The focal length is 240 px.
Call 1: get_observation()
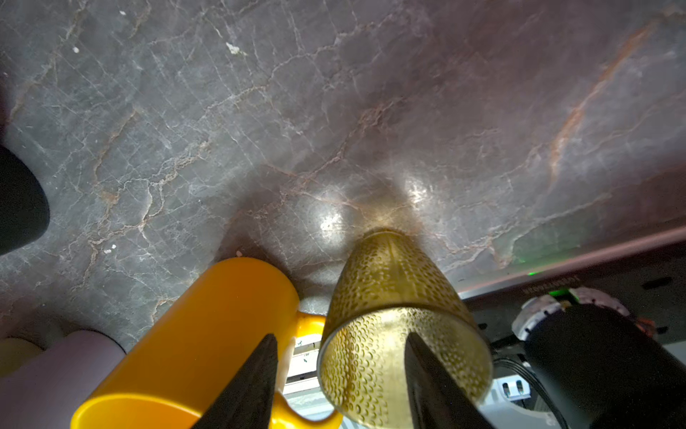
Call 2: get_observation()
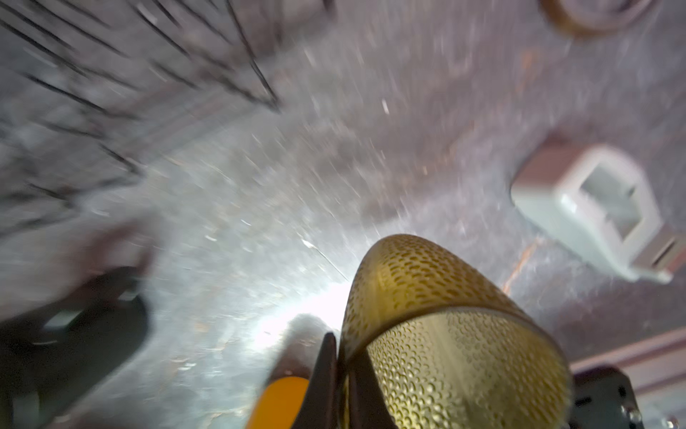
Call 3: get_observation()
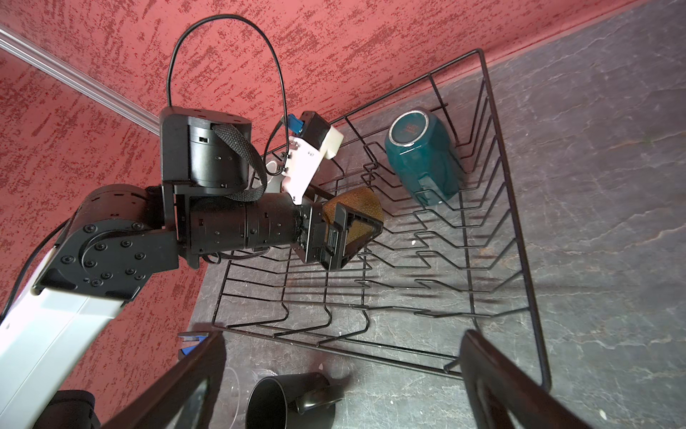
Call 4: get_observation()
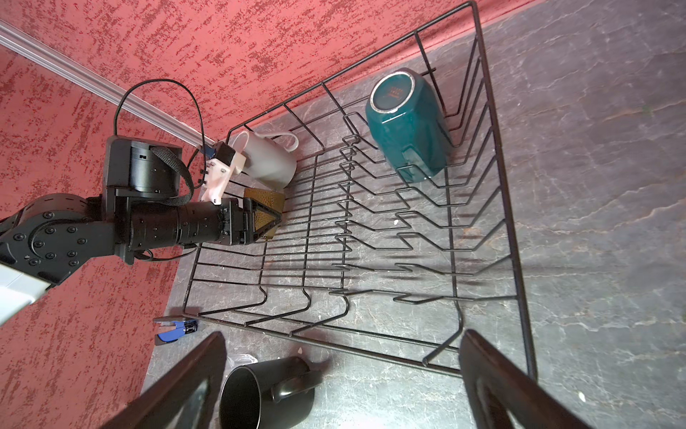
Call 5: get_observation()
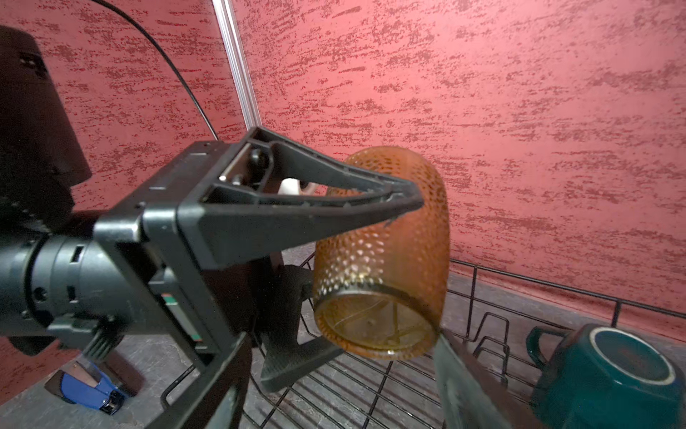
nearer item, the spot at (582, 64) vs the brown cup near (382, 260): brown cup near (382, 260)
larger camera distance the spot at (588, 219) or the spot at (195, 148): spot at (588, 219)
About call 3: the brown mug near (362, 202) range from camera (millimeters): 277
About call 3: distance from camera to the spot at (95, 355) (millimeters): 586
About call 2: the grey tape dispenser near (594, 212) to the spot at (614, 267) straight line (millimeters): 63
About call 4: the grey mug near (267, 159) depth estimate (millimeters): 431
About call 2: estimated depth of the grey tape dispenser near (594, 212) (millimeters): 173
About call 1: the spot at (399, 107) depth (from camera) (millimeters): 138
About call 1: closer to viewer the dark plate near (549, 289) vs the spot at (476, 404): spot at (476, 404)
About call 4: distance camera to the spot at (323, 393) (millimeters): 340
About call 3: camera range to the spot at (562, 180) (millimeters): 289
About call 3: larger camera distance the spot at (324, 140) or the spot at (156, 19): spot at (156, 19)
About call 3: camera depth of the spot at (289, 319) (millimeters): 472
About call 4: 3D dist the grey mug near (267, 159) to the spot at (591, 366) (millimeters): 462
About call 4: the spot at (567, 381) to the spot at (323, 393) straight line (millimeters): 276
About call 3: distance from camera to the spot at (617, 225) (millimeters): 248
